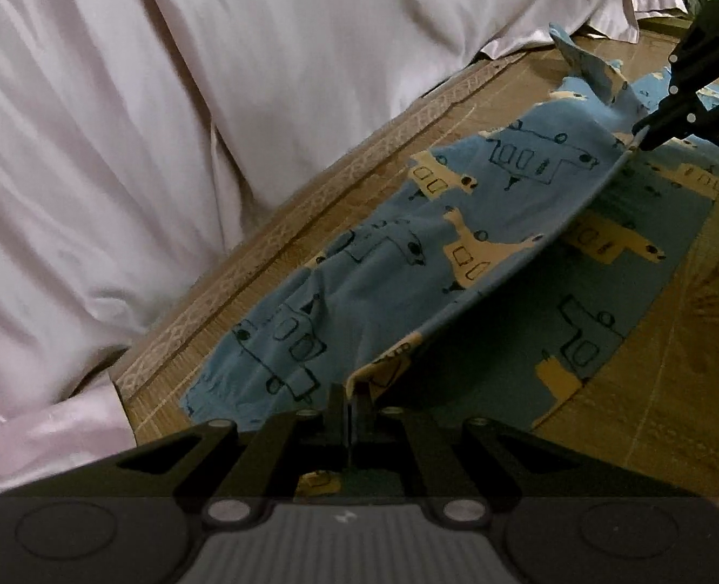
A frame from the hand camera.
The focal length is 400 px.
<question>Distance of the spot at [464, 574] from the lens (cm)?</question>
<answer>roughly 4.3 cm</answer>
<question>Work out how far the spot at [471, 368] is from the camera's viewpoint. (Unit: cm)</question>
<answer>roughly 20.4 cm</answer>
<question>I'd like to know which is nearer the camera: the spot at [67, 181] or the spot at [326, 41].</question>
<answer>the spot at [67, 181]</answer>
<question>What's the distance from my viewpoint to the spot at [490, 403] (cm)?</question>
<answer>roughly 18.8 cm</answer>
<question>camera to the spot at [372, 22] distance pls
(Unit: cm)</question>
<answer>roughly 38.2 cm</answer>
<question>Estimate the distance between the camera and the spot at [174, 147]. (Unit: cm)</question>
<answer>roughly 31.3 cm</answer>
